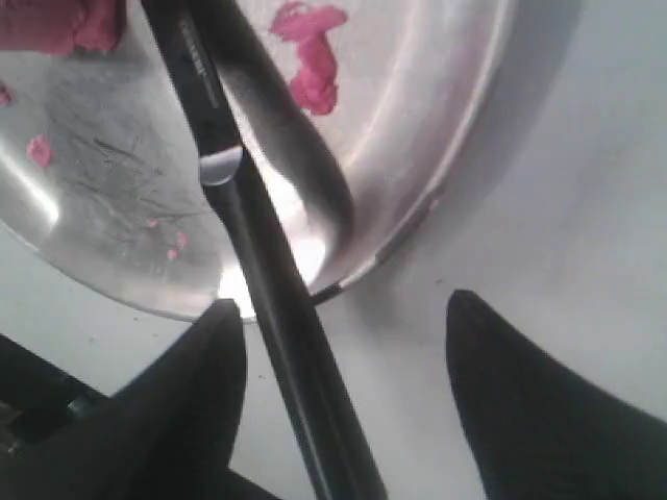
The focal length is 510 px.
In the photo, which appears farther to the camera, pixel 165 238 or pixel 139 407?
pixel 165 238

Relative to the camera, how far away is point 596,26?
10.7 cm

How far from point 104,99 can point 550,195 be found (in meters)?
0.149

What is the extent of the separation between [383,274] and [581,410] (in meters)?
0.087

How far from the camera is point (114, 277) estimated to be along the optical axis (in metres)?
0.208

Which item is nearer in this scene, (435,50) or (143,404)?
(143,404)

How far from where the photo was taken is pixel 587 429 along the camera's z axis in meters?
0.067

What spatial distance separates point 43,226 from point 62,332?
6.5 centimetres

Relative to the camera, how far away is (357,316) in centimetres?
16.8

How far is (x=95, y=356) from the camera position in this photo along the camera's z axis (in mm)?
249

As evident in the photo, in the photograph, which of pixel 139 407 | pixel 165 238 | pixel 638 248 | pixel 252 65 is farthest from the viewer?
pixel 165 238

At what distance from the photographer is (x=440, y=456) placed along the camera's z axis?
17.7 cm

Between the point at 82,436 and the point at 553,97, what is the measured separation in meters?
0.111

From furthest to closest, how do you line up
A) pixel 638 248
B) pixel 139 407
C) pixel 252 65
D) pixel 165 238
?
pixel 165 238 > pixel 252 65 > pixel 638 248 > pixel 139 407

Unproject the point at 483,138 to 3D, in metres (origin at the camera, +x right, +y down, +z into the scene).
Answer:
(0.037, -0.022, 0.126)

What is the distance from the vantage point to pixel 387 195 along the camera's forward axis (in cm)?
14.1

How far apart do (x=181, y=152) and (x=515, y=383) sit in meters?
0.132

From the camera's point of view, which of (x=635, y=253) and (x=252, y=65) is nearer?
(x=635, y=253)

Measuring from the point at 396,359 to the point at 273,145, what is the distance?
80 millimetres

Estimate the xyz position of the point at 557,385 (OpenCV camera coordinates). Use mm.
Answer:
(34, 24, 79)

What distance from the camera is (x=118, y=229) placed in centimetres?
20.3

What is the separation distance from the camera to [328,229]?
15.5 cm

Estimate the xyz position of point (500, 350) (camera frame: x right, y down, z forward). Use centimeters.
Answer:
(2.9, 2.1, 8.9)
